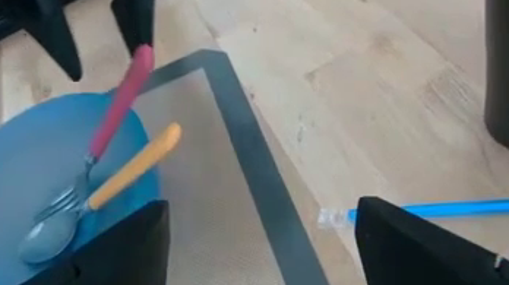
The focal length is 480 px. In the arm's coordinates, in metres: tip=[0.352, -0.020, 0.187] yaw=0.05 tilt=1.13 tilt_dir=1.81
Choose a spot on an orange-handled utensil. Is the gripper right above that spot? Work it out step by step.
Orange-handled utensil: pixel (136, 168)
Going straight down, the gripper lands: below the image
Error right in the image ≈ -0.103 m
Error up in the image ≈ 0.117 m
Image right, in the arm's axes = (cos(yaw), sin(yaw)) = (cos(0.05), sin(0.05)) = (0.999, 0.050)
Image up, in the arm's axes = (-sin(yaw), cos(yaw)) = (-0.050, 0.999)
Move = error right · image right + error up · image up = -0.103 · (0.999, 0.050) + 0.117 · (-0.050, 0.999) = (-0.109, 0.112) m
New position = tip + move = (0.352, -0.020) + (-0.109, 0.112) = (0.243, 0.092) m
Distance to move = √((-0.109)² + 0.112²) = 0.156 m
Lined up (within 0.02 m)? 0.156 ≥ 0.02, so no
